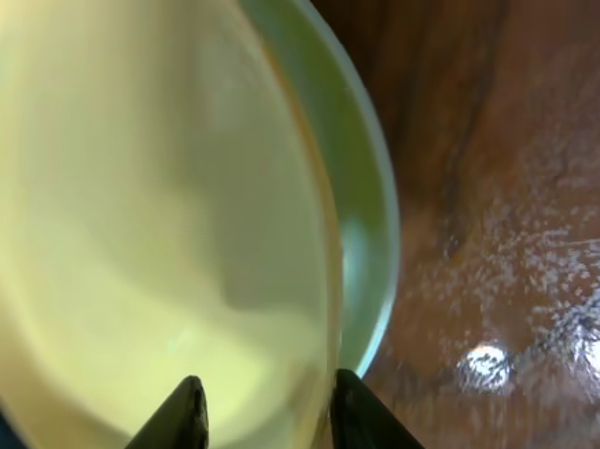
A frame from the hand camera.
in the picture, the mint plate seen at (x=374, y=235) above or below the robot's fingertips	above
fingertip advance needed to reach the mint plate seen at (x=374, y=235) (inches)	1.9
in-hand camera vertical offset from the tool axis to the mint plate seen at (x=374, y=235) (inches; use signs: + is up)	0.8
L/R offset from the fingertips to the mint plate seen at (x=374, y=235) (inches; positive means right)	1.3
